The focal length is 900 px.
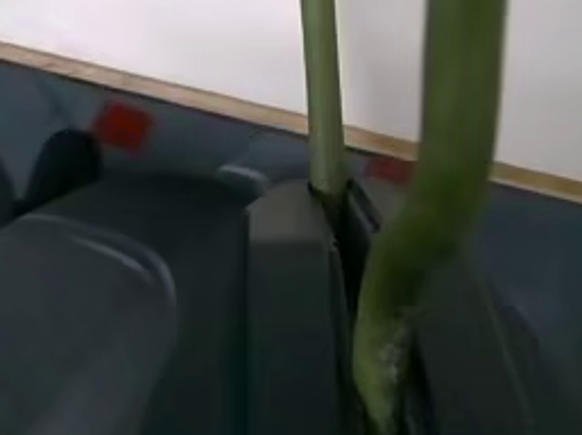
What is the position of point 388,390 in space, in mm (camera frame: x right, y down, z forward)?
(7, 13, 67)

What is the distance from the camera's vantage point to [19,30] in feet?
0.479

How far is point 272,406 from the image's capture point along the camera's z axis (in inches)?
2.46

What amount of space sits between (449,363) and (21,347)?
0.247 m

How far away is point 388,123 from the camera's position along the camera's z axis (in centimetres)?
13.4

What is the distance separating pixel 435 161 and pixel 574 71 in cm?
7.5

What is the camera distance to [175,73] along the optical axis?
140 mm

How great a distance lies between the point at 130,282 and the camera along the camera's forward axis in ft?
1.100

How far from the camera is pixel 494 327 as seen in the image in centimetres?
6.8

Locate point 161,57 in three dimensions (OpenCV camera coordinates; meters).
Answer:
(-0.021, -0.026, 0.141)

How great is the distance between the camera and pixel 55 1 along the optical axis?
143mm

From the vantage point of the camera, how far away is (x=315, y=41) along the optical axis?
0.336 ft

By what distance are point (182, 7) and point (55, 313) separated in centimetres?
19.3

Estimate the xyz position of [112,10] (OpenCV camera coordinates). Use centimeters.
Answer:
(-2.9, -3.4, 14.1)

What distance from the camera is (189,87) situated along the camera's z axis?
5.43 inches
